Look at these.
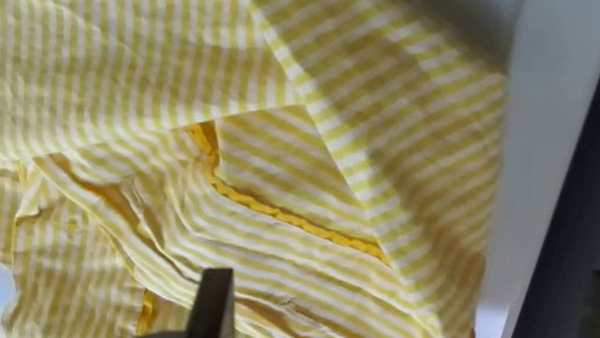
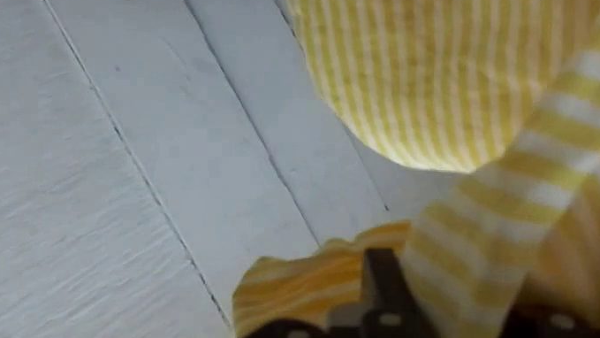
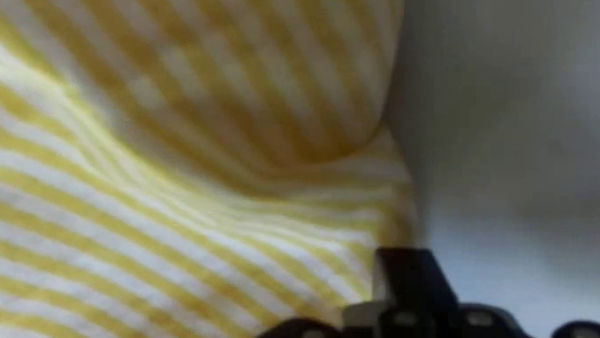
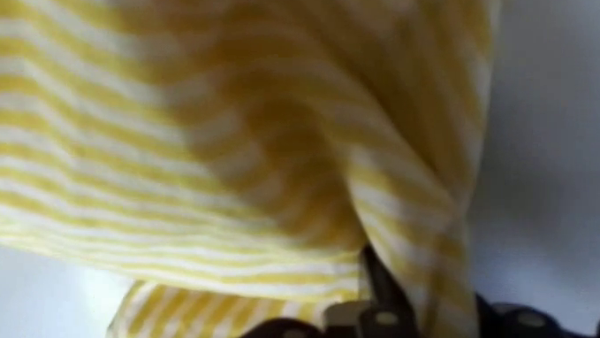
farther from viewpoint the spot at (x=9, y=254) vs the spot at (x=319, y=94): the spot at (x=9, y=254)
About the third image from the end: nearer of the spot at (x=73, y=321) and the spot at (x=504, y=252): the spot at (x=504, y=252)
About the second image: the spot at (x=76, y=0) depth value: 49.9cm
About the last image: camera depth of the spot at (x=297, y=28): 14.1cm
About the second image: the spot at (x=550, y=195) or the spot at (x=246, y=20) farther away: the spot at (x=246, y=20)
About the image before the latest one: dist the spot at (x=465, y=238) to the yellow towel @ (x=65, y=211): 10.5cm
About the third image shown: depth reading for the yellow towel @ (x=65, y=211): 14.9cm
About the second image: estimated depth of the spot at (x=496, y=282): 12.6cm
